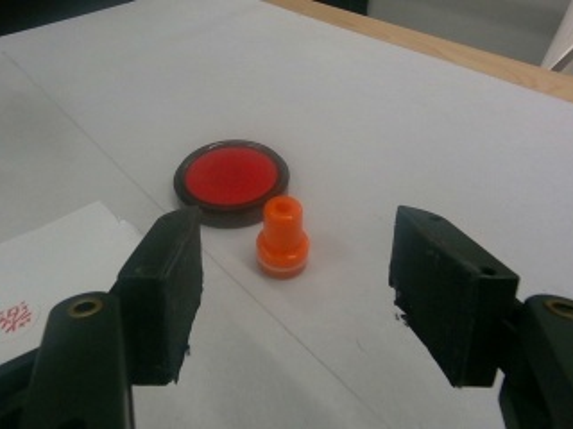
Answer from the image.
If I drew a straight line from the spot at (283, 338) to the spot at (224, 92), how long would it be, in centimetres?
23.0 cm
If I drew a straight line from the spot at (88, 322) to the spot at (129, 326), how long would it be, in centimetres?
1.0 cm
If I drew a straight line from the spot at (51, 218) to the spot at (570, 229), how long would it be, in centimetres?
29.4 cm
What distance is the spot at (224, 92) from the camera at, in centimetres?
32.9 cm
